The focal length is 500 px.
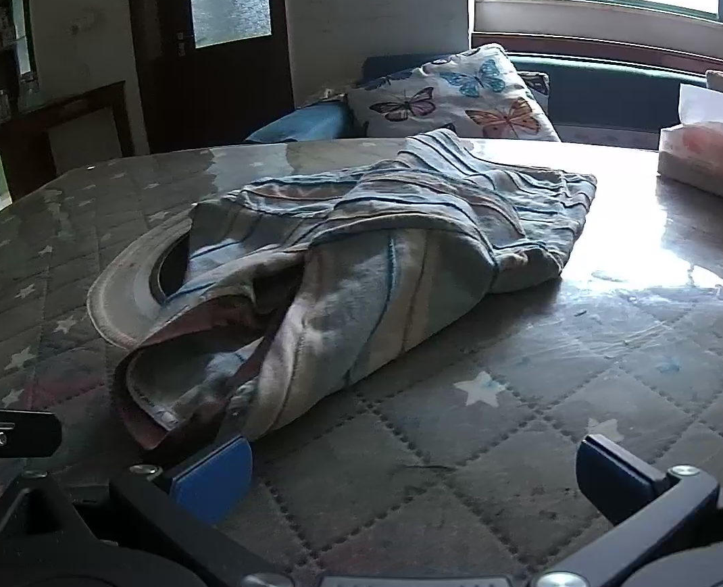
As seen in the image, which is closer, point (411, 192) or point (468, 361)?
point (468, 361)

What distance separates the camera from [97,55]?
222.7cm

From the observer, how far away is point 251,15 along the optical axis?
7.477ft

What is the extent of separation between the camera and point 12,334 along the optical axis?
0.312 m

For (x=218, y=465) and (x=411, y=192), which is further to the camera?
(x=411, y=192)

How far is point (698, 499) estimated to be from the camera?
67 millimetres

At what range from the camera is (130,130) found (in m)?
2.412

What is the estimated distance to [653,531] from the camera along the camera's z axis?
61 mm

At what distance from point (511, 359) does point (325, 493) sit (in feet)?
0.374

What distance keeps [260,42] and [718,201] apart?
87.88 inches

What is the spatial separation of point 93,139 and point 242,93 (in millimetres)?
947

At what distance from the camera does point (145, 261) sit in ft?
1.289

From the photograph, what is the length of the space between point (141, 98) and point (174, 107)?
20.8 centimetres

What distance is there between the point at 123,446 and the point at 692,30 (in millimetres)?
2856

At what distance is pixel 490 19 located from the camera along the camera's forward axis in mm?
2224

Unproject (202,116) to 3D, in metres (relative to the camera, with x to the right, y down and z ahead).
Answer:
(-0.844, -0.924, 2.430)

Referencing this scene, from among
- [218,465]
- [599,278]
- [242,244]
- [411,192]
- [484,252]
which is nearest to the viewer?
[218,465]

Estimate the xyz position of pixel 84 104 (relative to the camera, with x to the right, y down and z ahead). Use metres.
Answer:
(-1.382, -0.935, 2.083)

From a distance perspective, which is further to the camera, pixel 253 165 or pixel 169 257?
pixel 253 165

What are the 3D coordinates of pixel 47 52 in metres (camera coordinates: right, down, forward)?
(-1.865, -1.414, 2.270)

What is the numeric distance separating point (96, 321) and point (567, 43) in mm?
2281

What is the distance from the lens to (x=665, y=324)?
0.247 metres

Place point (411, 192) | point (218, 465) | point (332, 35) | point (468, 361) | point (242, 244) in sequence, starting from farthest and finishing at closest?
point (332, 35), point (242, 244), point (411, 192), point (468, 361), point (218, 465)
